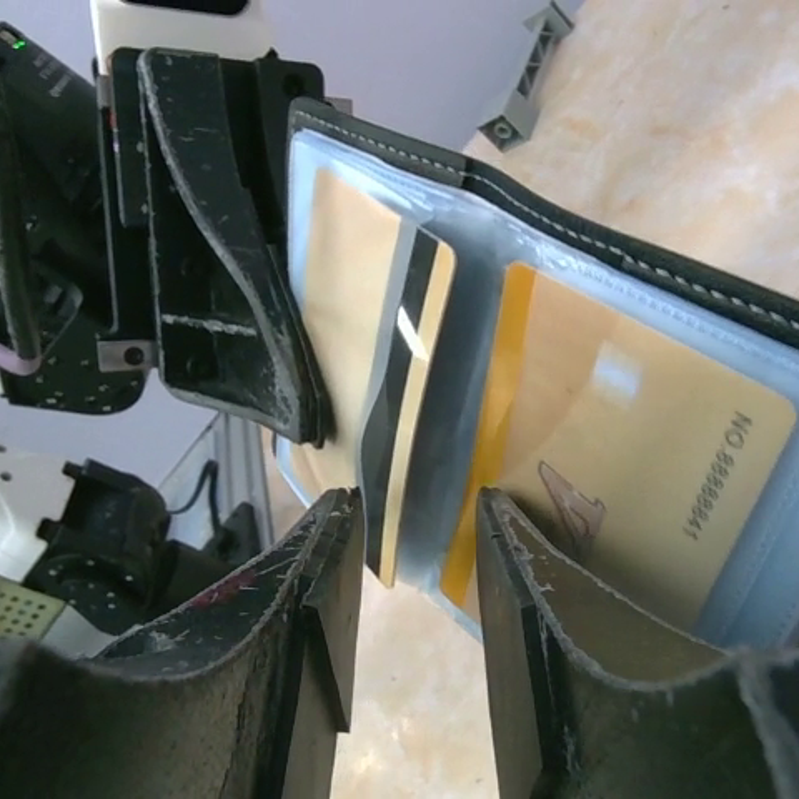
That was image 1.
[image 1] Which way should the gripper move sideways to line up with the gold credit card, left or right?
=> right
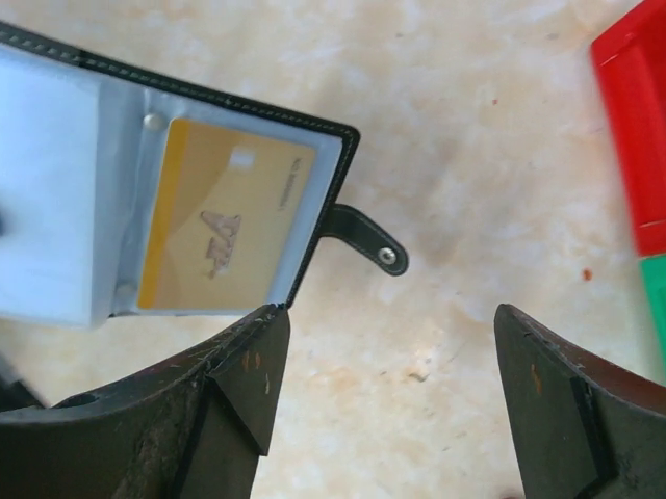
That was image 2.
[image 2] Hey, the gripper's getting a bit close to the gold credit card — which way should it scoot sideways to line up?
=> left
